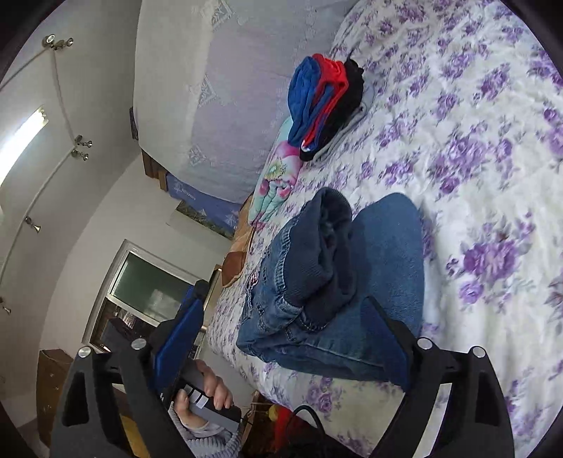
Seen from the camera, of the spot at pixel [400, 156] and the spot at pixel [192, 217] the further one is the spot at pixel [192, 217].
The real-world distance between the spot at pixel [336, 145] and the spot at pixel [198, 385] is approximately 0.553 m.
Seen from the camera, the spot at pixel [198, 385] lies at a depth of 0.214 m.
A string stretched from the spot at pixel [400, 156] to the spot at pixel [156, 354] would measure 0.288 m.
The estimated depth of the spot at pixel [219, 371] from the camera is 1.577 m.
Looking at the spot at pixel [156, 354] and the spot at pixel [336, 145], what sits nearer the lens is the spot at pixel [156, 354].
